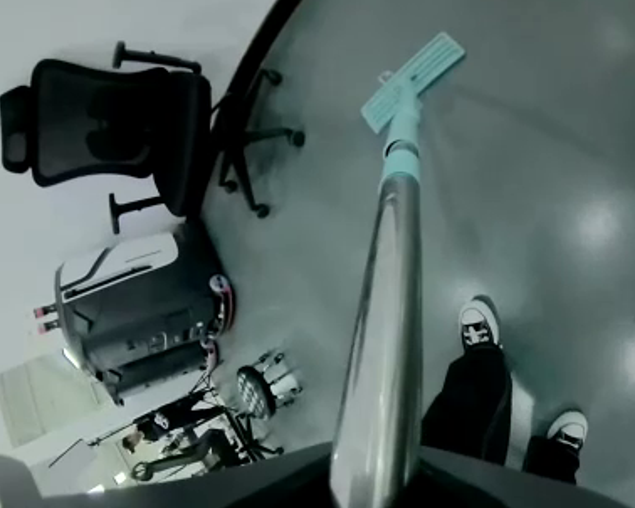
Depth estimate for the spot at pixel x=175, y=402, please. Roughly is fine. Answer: It's 7 feet away.
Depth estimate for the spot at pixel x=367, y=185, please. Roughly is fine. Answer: It's 3 feet away.
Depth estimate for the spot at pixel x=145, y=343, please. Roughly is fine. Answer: It's 5 feet away.
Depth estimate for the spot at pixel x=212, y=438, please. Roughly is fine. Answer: It's 6 feet away.
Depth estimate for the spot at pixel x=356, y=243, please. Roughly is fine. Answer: It's 3 feet away.
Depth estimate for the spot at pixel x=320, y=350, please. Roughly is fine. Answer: It's 4 feet away.
